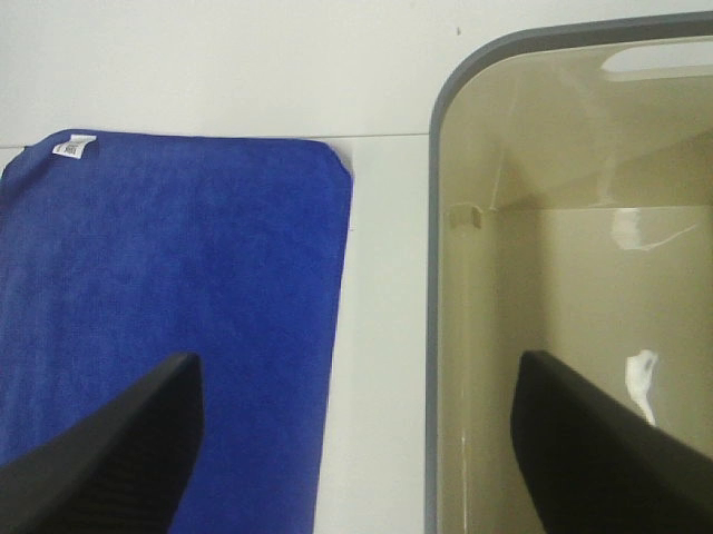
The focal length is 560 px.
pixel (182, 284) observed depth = 18.9 inches
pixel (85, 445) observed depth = 3.2 inches
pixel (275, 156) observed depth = 19.3 inches
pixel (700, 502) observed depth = 2.6 inches
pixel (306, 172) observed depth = 19.0 inches
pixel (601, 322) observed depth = 16.2 inches
